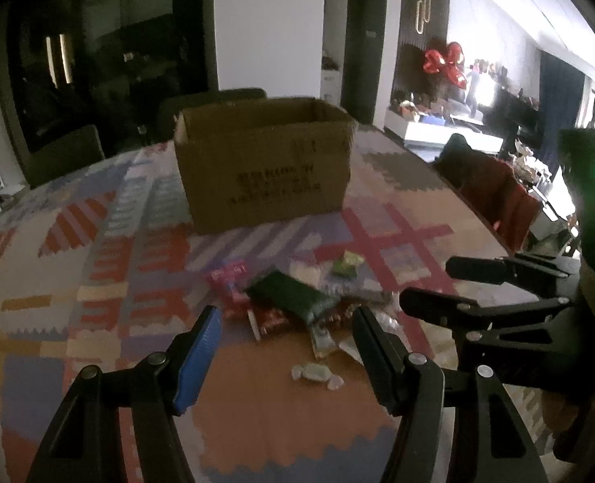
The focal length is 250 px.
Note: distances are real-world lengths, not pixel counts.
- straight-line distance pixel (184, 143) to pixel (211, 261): 16 cm
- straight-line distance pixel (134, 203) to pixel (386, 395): 50 cm
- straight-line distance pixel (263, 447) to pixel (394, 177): 52 cm
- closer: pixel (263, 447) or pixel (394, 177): Pixel (263, 447)
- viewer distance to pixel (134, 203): 41 cm
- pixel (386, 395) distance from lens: 7 cm
